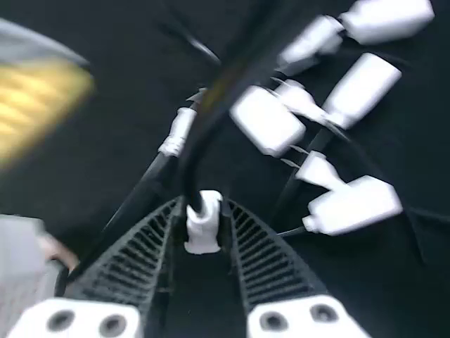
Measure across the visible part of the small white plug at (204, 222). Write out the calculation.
Physical span ≈ 1.3 cm
Opposite edges: (186, 221), (219, 223)
Span in the image = √((219 - 186)² + (223 - 221)²) = 33 px
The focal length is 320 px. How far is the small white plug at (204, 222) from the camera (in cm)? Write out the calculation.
Depth = focal length · physical span / span in the image = 320 · 1.3 / 33 = 12.6 cm
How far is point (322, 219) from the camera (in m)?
0.221
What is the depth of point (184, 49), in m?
0.283
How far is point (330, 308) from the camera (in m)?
0.077
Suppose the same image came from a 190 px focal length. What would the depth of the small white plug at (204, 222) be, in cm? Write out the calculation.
Depth = focal length · physical span / span in the image = 190 · 1.3 / 33 = 7.5 cm
